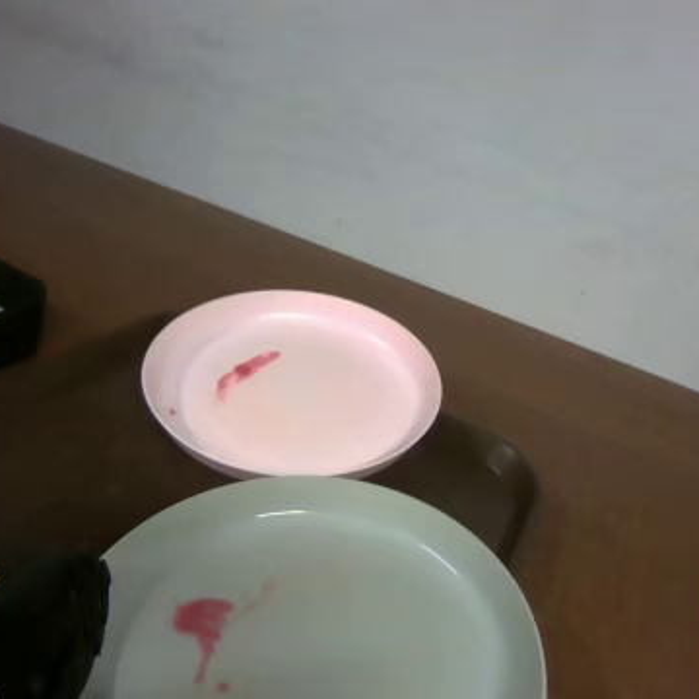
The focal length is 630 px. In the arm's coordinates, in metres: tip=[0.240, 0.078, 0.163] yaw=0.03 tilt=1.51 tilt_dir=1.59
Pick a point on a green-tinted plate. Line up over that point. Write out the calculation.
Green-tinted plate: pixel (313, 581)
Spot straight below the gripper: below the image
Offset right in the image ≈ -0.008 m
Offset up in the image ≈ 0.144 m
Image right, in the arm's axes = (cos(yaw), sin(yaw)) = (cos(0.03), sin(0.03)) = (1.000, 0.030)
Image up, in the arm's axes = (-sin(yaw), cos(yaw)) = (-0.030, 1.000)
Move = offset right * image right + offset up * image up = -0.008 * (1.000, 0.030) + 0.144 * (-0.030, 1.000) = (-0.012, 0.144) m
New position = tip + move = (0.240, 0.078) + (-0.012, 0.144) = (0.228, 0.222) m
Length of the move = sqrt((-0.012)^2 + 0.144^2) = 0.144 m
Lined up already (within 0.02 m)? 0.144 >= 0.02, so no
